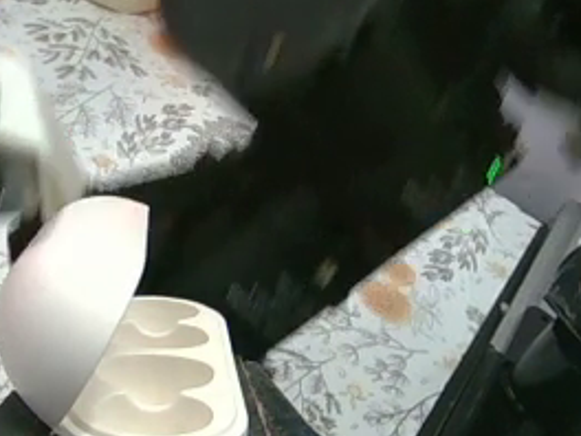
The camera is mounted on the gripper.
**Give the 3D distance separating pixel x=353, y=430 and pixel x=126, y=357. Answer in a sentence.**
The straight-line distance between pixel x=353, y=430 and pixel x=126, y=357 is 42.0 centimeters.

**Is pixel x=540, y=421 nearer to the camera than pixel x=480, y=64, or the other way round? Answer in a sentence.**
When pixel x=480, y=64 and pixel x=540, y=421 are compared by distance to the camera, the closer is pixel x=480, y=64.

**In three-dimensional space, how far apart are pixel x=212, y=3 and pixel x=331, y=271? Answer in a sentence.**
Measured point to point, pixel x=212, y=3 and pixel x=331, y=271 are 9.5 centimeters apart.

**the depth at pixel x=353, y=430? Answer in a sentence.**
The camera's distance to pixel x=353, y=430 comes out to 51.6 centimeters.

**What depth would a depth sensor at the camera report for pixel x=126, y=357? Answer in a sentence.**
Pixel x=126, y=357 is at a depth of 11.4 centimeters.

